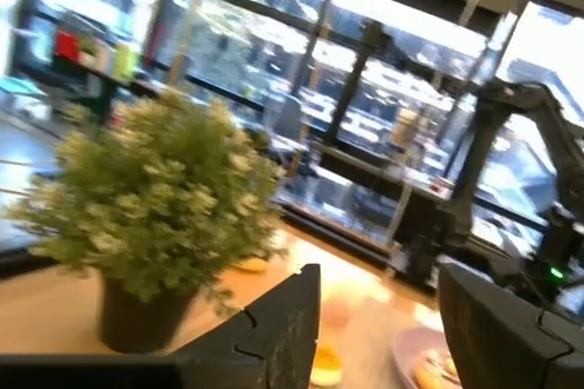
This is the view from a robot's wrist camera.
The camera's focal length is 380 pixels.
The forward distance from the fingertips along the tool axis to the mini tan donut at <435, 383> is 25.9 cm.
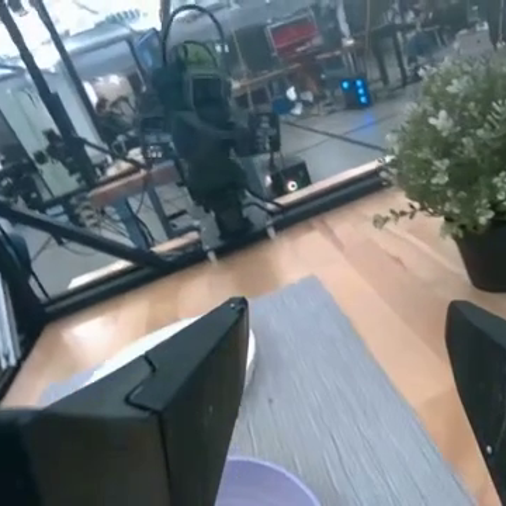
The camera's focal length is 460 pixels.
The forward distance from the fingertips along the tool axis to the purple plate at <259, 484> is 14.4 cm.
